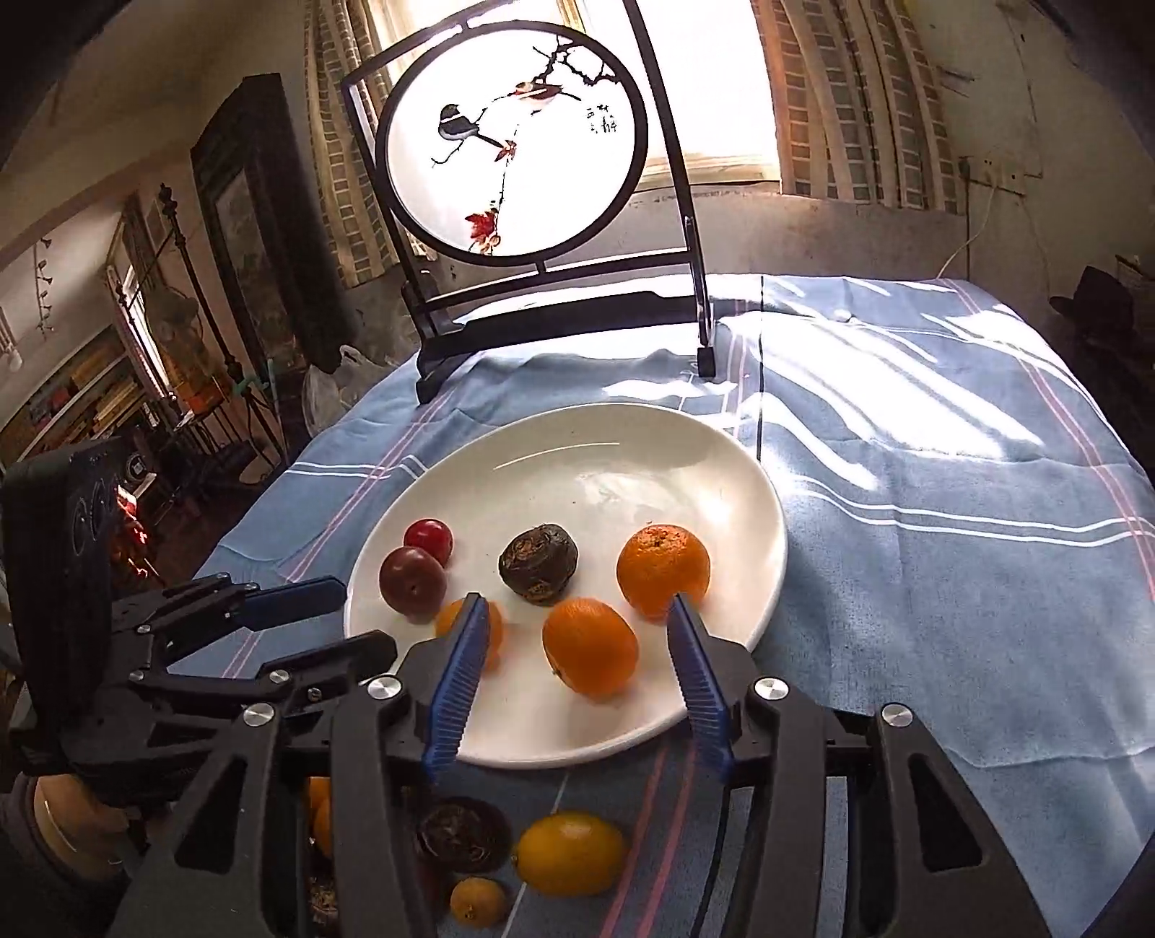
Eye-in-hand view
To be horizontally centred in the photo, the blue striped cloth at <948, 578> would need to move left.
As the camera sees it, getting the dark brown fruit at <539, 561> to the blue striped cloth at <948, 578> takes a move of 23 centimeters to the right, 1 centimeter down and 5 centimeters back.
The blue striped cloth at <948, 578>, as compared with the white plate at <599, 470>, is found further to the right in the image.
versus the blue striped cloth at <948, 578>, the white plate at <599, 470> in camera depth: farther
